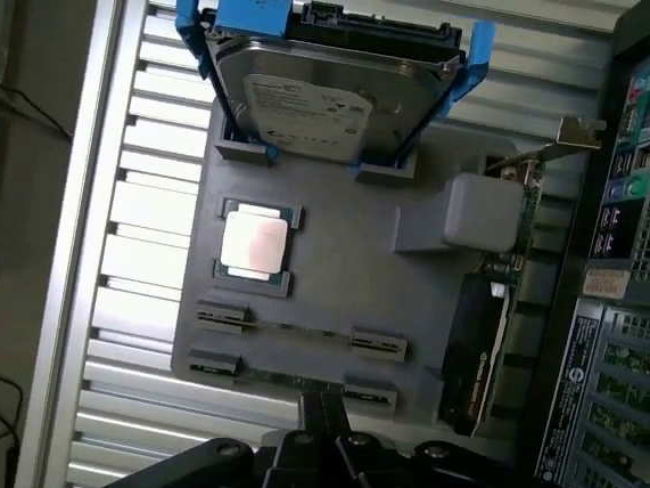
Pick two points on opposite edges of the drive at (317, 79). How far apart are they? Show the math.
True size ≈ 10.9 cm
Edge pixels: (201, 60), (452, 103)
Apparent size = √((452 - 201)² + (103 - 60)²) = 255 px
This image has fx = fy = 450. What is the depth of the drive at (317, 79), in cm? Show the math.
Distance from the camera = focal length · true size / apparent size = 450 · 10.9 / 255 = 19.2 cm
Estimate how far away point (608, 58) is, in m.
0.31
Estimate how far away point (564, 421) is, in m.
0.31
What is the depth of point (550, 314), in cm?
31.0
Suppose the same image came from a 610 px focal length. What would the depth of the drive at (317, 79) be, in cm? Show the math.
Distance from the camera = focal length · true size / apparent size = 610 · 10.9 / 255 = 26.1 cm
